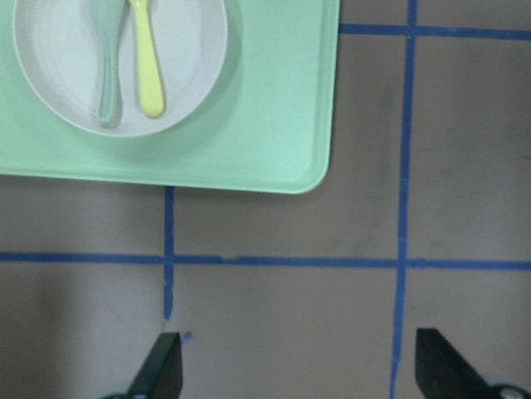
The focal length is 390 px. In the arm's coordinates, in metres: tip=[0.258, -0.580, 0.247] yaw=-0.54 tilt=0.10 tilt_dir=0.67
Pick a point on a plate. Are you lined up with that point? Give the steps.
Plate: pixel (54, 35)
Going straight down, the gripper lands at: (273, 253)
Error right in the image ~ -0.212 m
Error up in the image ~ 0.225 m
Image right, in the arm's axes = (cos(yaw), sin(yaw)) = (cos(-0.54), sin(-0.54)) = (0.858, -0.514)
Image up, in the arm's axes = (-sin(yaw), cos(yaw)) = (0.514, 0.858)
Move = error right * image right + error up * image up = -0.212 * (0.858, -0.514) + 0.225 * (0.514, 0.858) = (-0.066, 0.302) m
Target = tip + move = (0.258, -0.580) + (-0.066, 0.302) = (0.192, -0.278) m
Length of the move = sqrt((-0.066)**2 + 0.302**2) = 0.309 m
Lined up (within 0.02 m)? 0.309 >= 0.02, so no
